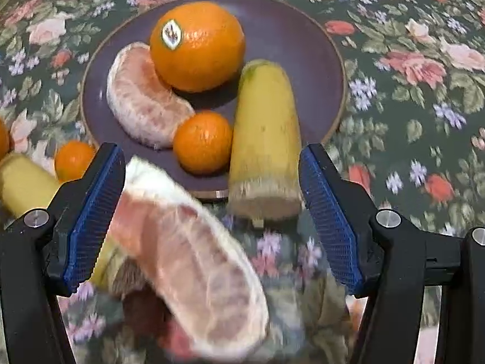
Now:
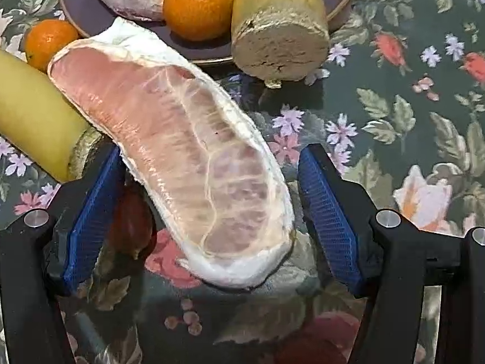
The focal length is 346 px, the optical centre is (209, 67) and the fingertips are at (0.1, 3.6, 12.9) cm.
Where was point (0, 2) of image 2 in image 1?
[24, 102]
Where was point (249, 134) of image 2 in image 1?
[237, 257]
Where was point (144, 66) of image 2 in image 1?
[158, 205]
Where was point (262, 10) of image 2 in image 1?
[253, 180]
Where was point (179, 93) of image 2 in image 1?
[186, 229]
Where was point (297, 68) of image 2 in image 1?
[277, 213]
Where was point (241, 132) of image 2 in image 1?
[231, 257]
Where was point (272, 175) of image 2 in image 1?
[254, 288]
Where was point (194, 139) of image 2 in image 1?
[197, 264]
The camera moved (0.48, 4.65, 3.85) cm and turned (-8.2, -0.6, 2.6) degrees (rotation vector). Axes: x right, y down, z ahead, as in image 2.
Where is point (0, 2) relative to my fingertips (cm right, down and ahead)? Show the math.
In image 1: (24, 102)
Lens distortion: too large to triangulate
Estimated depth ≈ 21.8 cm
Right of the camera ≈ -15.4 cm
Down from the camera ≈ -4.8 cm
Offset = (right, down, depth) − fingertips = (-15.4, -4.8, 21.8) − (0.1, 3.6, 12.9) = (-15.5, -8.4, 8.9) cm
Between the fingers? no
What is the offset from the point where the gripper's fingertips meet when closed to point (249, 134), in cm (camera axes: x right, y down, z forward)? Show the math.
In image 1: (237, 257)
Lens distortion: too large to triangulate
Estimated depth ≈ 12.4 cm
Right of the camera = (x − centre x) × depth / focal length = (249 − 209) × 12.4 / 346 = 1.4 cm
Down from the camera = (y − centre y) × depth / focal length = (134 − 67) × 12.4 / 346 = 2.4 cm
Offset = (right, down, depth) − fingertips = (1.4, 2.4, 12.4) − (0.1, 3.6, 12.9) = (1.3, -1.2, -0.5) cm
Between the fingers? maybe
